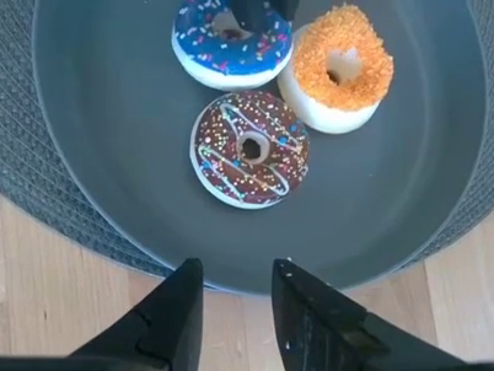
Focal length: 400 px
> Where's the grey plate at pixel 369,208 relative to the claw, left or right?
right
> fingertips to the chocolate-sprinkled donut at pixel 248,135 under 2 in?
no
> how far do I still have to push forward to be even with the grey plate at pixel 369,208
0.078 m
